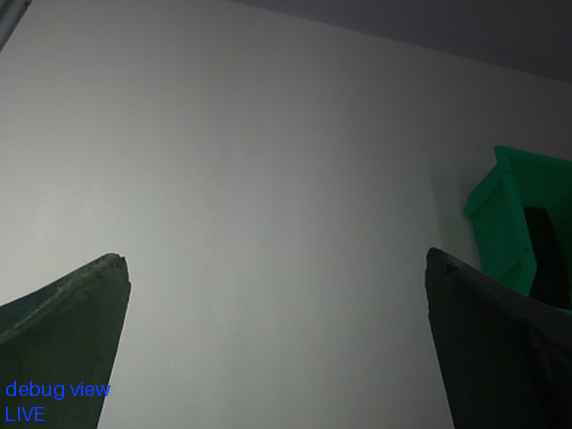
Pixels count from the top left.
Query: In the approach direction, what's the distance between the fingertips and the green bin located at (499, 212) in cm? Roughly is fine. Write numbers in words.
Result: Twenty-three centimetres
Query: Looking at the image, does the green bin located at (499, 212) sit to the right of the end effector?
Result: Yes
